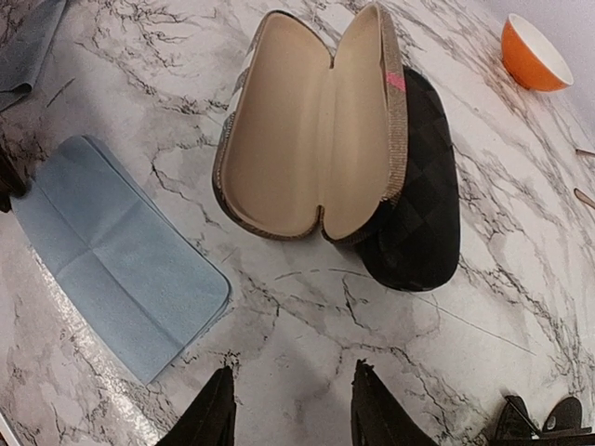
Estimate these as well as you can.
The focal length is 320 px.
camera depth of the point at (286, 395): 143 millimetres
measured distance the point at (286, 395) to the point at (163, 67): 218 millimetres
Euclidean distance the point at (70, 235) to the point at (269, 42): 159 millimetres
the point at (70, 235) depth: 144 millimetres
the point at (309, 382) or the point at (163, 67) farther away: the point at (163, 67)
depth order the point at (63, 204) vs the point at (269, 42) - farther: the point at (269, 42)
the point at (106, 58) camera distance: 187 millimetres
